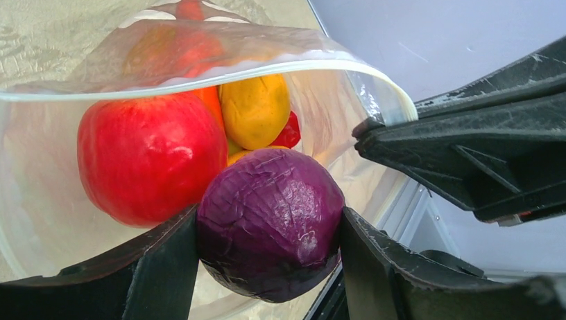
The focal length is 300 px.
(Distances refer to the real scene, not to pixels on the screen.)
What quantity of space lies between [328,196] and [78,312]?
0.094 m

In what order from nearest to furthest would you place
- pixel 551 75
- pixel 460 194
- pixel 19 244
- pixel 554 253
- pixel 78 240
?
pixel 551 75 → pixel 460 194 → pixel 19 244 → pixel 78 240 → pixel 554 253

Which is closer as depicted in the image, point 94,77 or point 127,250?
point 127,250

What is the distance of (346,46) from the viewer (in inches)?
22.16

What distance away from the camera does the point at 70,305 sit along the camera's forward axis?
5.3 centimetres

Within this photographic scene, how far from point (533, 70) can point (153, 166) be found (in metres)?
0.167

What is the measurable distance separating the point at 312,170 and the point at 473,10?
1.482ft

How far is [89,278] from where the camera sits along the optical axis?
0.062 m

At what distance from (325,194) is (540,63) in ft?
0.320

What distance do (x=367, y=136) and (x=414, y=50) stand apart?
0.458m

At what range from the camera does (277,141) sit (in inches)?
10.93

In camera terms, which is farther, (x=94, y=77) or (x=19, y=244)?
(x=94, y=77)

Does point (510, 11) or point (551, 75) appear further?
point (510, 11)

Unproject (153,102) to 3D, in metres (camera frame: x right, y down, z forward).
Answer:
(-0.064, -0.029, 0.150)

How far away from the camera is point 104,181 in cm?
14.7

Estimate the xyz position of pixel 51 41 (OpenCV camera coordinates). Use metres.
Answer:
(-0.194, -0.099, 0.252)

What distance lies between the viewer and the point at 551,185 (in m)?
0.127

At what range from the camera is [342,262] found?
129 millimetres

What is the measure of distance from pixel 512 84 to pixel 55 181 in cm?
29.6

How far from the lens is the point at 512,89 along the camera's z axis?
0.367 ft

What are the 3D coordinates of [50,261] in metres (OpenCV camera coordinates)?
(-0.172, 0.076, 0.221)

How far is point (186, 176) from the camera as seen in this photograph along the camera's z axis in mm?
154

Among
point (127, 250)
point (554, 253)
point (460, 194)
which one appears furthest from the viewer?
point (554, 253)
